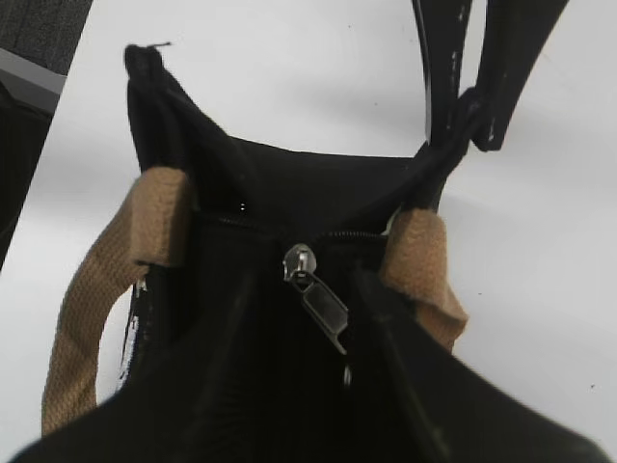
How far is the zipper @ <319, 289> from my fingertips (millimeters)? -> 7 mm.
